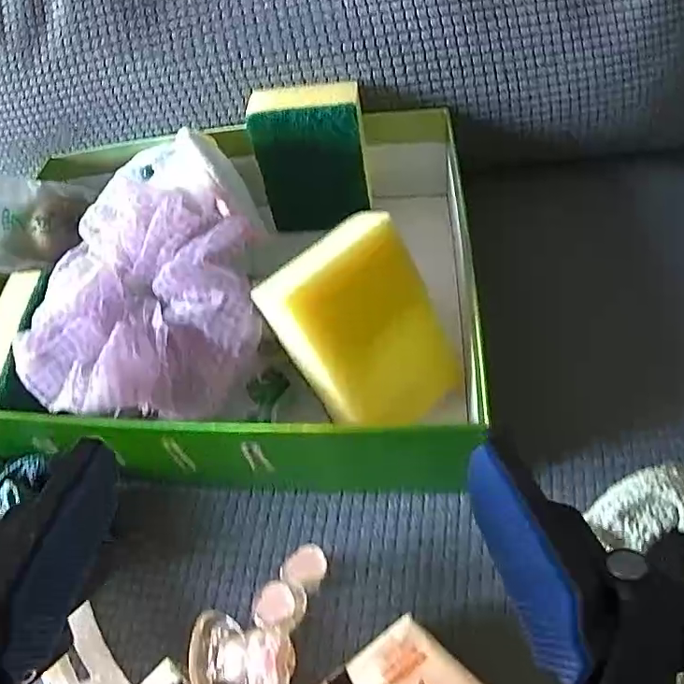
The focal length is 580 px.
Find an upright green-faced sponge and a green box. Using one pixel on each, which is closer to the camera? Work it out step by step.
Upright green-faced sponge: pixel (308, 151), depth ~ 31.9 cm
Green box: pixel (220, 450), depth ~ 22.9 cm
Depths: 22.9 < 31.9
Closer to the camera: green box
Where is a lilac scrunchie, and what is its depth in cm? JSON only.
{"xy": [145, 315], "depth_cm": 24.8}
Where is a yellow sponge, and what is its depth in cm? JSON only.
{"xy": [360, 324], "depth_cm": 23.4}
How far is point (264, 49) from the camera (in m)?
0.305
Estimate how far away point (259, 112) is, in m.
0.306
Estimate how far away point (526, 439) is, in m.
0.254
